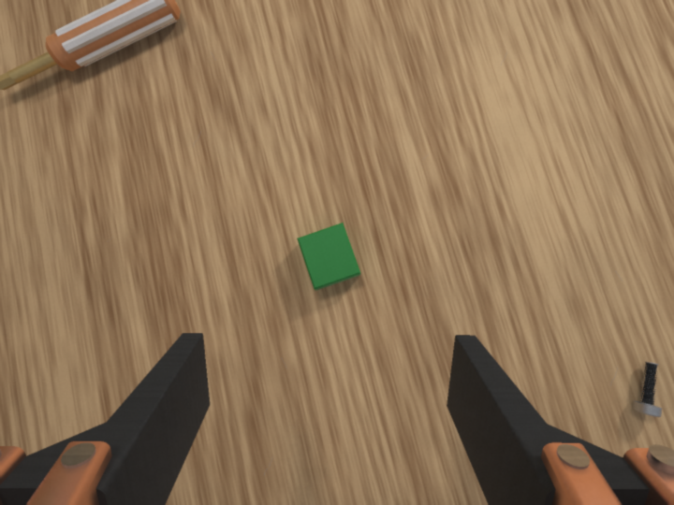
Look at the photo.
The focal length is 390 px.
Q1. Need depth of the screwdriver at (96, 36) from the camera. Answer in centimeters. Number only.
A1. 21.7

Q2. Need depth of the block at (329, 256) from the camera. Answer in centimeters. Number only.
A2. 20.0

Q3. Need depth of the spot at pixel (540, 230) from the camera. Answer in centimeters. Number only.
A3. 21.1

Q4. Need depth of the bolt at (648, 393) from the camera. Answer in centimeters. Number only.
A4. 19.1

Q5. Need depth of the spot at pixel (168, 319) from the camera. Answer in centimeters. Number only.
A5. 21.2

